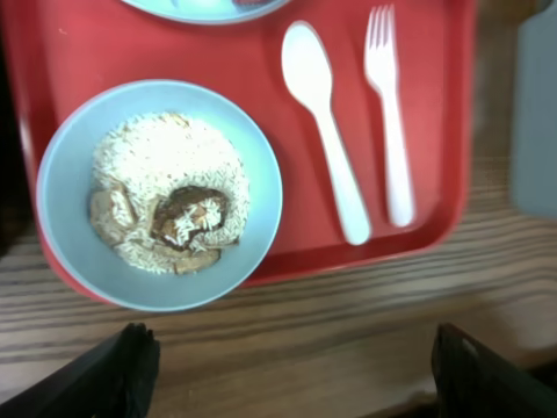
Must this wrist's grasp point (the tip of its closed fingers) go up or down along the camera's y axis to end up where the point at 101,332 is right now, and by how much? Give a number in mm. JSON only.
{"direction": "down", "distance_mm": 45}

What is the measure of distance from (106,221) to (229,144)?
0.083 m

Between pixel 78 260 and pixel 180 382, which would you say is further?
pixel 180 382

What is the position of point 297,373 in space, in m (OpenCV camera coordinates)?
(0.015, 0.129, 0.294)

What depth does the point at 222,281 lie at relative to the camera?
0.720 feet

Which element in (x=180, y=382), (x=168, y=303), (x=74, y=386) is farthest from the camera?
(x=180, y=382)

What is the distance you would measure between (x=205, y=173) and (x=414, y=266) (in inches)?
7.62

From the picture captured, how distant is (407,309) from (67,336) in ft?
0.841

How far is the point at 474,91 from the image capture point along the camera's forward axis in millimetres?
306

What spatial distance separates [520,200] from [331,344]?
8.52 inches

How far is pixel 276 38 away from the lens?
24.5cm

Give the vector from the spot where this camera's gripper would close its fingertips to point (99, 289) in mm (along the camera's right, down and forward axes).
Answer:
(-93, 7, 98)

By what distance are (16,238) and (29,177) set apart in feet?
0.137

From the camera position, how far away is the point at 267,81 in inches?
9.75

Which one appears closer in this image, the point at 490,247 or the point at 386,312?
the point at 386,312

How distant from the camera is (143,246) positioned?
225 mm

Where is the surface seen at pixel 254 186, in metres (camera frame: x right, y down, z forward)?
(-0.014, -0.014, 0.227)

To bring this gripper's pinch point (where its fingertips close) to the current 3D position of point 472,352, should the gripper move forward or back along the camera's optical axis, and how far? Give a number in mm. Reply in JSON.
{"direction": "back", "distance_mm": 22}

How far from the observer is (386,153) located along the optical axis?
27.7 centimetres

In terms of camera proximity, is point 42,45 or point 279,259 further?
point 279,259

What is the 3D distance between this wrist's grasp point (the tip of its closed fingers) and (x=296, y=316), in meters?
0.197

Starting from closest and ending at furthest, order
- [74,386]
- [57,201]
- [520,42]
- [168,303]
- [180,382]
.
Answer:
[74,386] < [57,201] < [168,303] < [180,382] < [520,42]

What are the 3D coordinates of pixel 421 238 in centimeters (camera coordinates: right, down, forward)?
(11.6, 2.4, 29.9)

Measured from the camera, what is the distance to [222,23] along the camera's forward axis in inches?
9.20

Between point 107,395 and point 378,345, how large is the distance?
28.0 centimetres

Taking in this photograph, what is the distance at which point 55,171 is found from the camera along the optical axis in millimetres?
183

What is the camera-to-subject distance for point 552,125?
297 millimetres
